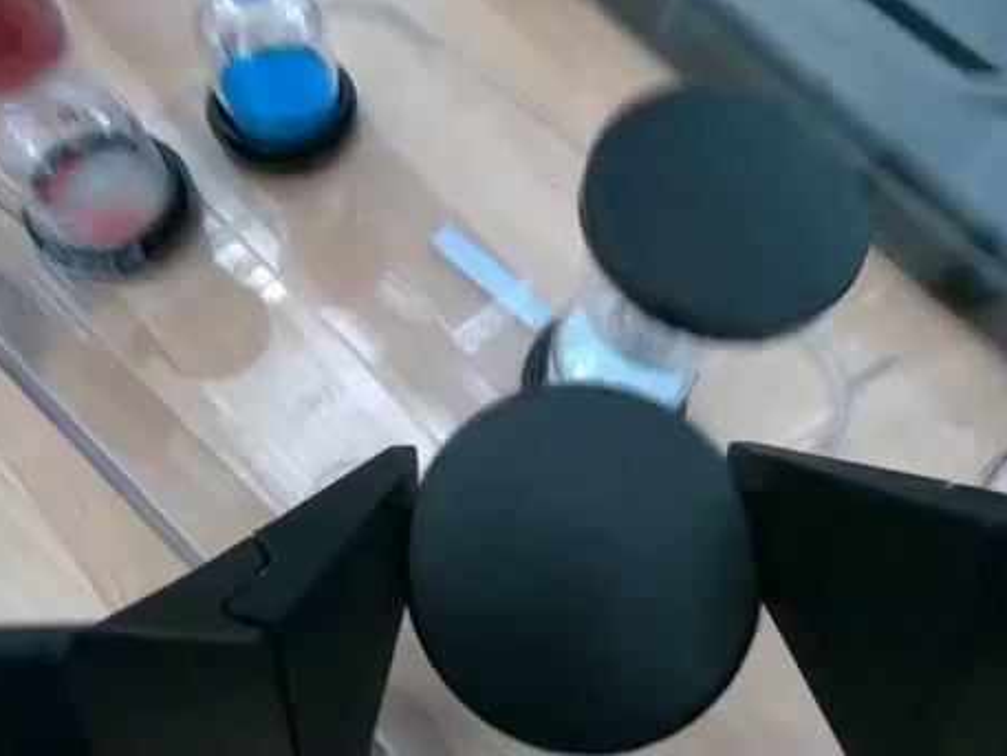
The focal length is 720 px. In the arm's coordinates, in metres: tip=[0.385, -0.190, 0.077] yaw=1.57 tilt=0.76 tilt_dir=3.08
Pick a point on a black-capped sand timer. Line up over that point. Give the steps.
Black-capped sand timer: pixel (585, 563)
Where the gripper would land: (583, 478)
Error right in the picture ~ -0.004 m
Error up in the picture ~ -0.015 m
Picture right, in the arm's axes = (cos(yaw), sin(yaw)) = (cos(1.57), sin(1.57)) = (0.001, 1.000)
Picture up, in the arm's axes = (-sin(yaw), cos(yaw)) = (-1.000, 0.001)
Move = error right * picture right + error up * picture up = -0.004 * (0.001, 1.000) + (-0.015) * (-1.000, 0.001) = (0.015, -0.004) m
Goal = tip + move = (0.385, -0.190) + (0.015, -0.004) = (0.400, -0.194) m
Length of the move = sqrt(0.015**2 + (-0.004)**2) = 0.016 m
Lined up before the move (within 0.02 m)? 0.016 < 0.02, so yes
